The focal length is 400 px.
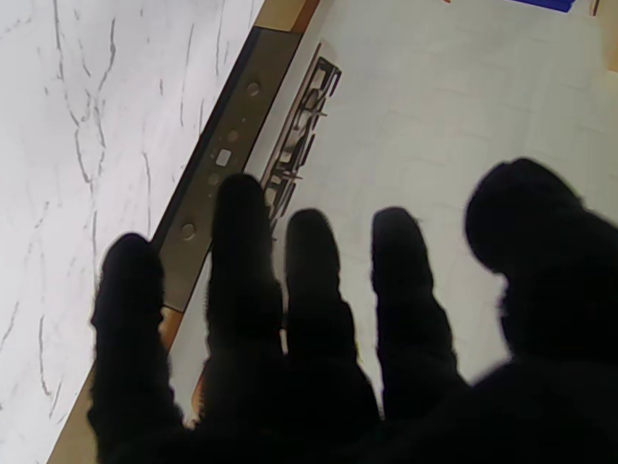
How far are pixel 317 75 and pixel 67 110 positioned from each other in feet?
1.25

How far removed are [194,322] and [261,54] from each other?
0.42m

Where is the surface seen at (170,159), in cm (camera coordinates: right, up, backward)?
(-16.9, 8.8, -46.5)

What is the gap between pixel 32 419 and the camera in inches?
14.30

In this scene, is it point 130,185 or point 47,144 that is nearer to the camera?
point 47,144

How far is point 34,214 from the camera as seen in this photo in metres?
0.27

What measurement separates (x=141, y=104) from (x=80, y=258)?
160 millimetres

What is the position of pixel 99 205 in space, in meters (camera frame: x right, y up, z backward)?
(-0.200, 0.025, -0.360)

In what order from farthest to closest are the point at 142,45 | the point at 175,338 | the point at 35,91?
the point at 175,338, the point at 142,45, the point at 35,91

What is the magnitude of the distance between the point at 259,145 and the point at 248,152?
1.9 centimetres

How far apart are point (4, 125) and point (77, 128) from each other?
0.07 m

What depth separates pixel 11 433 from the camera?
0.34m

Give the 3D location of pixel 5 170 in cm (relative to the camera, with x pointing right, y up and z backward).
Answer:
(-19.5, 4.0, -23.5)

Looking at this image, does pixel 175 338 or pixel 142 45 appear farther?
pixel 175 338

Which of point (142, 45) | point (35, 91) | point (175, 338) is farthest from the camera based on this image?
point (175, 338)

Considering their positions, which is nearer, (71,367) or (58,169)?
(58,169)

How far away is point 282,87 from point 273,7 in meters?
0.14

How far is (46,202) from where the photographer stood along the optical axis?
283 millimetres

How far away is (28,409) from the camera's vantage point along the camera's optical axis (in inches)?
13.86

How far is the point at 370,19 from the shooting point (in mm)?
632

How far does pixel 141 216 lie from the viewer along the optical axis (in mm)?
449

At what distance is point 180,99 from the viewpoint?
43.5cm

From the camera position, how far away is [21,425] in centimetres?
34.7
